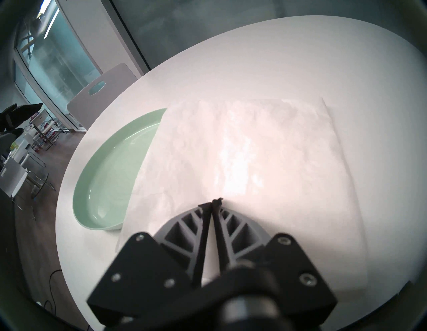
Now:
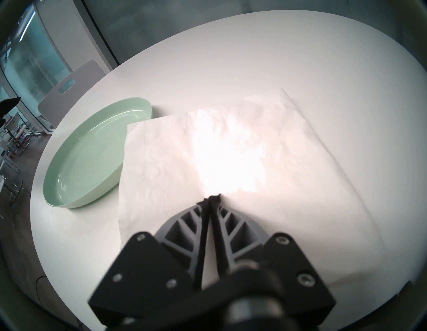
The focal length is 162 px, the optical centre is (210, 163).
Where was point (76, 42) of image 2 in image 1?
[107, 44]
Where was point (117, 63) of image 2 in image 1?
[148, 67]
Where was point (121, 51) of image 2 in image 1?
[152, 55]
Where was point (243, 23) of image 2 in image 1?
[281, 28]
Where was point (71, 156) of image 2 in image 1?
[104, 166]
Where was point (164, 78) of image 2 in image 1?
[203, 86]
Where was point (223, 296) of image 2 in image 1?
on the gripper
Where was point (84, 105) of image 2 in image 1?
[117, 110]
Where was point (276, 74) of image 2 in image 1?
[334, 88]
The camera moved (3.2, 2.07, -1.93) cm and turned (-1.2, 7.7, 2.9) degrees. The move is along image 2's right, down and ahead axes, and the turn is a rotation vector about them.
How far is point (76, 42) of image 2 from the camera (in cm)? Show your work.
Match in image 1: (107, 44)
Lens distortion: too large to triangulate
Depth ≈ 89.9 cm
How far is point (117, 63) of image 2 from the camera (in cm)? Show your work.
Match in image 1: (148, 67)
Lens distortion: too large to triangulate
Depth ≈ 109.6 cm
